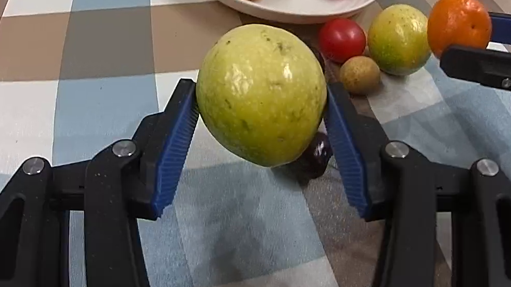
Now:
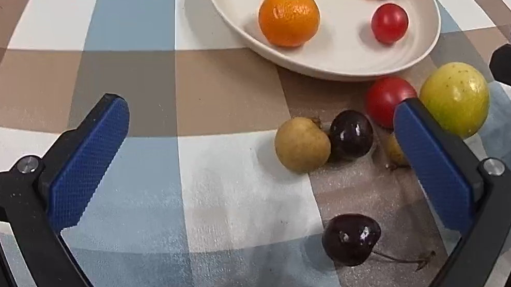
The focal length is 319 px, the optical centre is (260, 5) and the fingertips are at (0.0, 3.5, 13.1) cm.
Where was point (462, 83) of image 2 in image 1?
[403, 19]
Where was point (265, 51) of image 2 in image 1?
[229, 0]
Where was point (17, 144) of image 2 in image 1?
[16, 95]
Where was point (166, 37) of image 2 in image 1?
out of view
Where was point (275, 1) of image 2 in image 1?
out of view
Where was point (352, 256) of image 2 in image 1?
[313, 169]
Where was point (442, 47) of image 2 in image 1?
out of view
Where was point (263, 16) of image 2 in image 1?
out of view
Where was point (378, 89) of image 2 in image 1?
[329, 28]
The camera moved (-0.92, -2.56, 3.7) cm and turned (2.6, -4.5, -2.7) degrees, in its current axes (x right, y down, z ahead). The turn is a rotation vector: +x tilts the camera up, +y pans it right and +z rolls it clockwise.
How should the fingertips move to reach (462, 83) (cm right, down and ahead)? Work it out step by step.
Same point in image 1: (403, 19)
Lens distortion: too large to triangulate
Depth ≈ 17.7 cm
Right of the camera ≈ 13.5 cm
Down from the camera ≈ 5.2 cm
Offset = (right, down, depth) - fingertips = (13.5, 5.2, 17.7) - (0.0, 3.5, 13.1) = (13.5, 1.7, 4.6) cm
Would the fingertips close on that exact spot? no
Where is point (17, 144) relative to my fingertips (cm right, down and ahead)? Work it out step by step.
Same point in image 1: (16, 95)
Lens distortion: too large to triangulate
Depth ≈ 13.9 cm
Right of the camera ≈ -15.0 cm
Down from the camera ≈ 8.6 cm
Offset = (right, down, depth) - fingertips = (-15.0, 8.6, 13.9) - (0.0, 3.5, 13.1) = (-15.0, 5.1, 0.8) cm
Would the fingertips close on that exact spot? no
